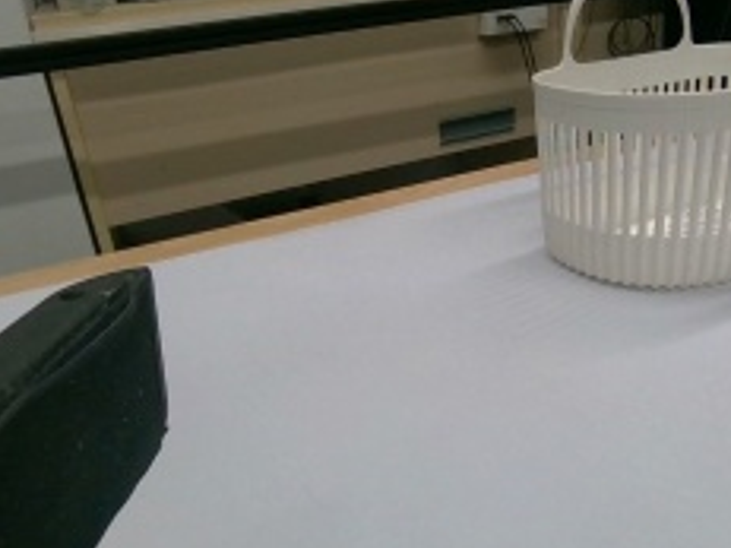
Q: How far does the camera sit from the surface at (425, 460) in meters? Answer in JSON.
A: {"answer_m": 0.248}
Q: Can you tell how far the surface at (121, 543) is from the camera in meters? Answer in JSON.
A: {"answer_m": 0.231}
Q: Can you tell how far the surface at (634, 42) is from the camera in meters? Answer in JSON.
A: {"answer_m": 1.716}
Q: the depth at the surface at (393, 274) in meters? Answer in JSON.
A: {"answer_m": 0.395}
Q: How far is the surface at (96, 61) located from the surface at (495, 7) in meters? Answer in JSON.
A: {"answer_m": 0.690}
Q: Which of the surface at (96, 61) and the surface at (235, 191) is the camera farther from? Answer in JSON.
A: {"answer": "surface at (235, 191)"}
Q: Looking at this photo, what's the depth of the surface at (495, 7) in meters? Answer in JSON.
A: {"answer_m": 1.232}
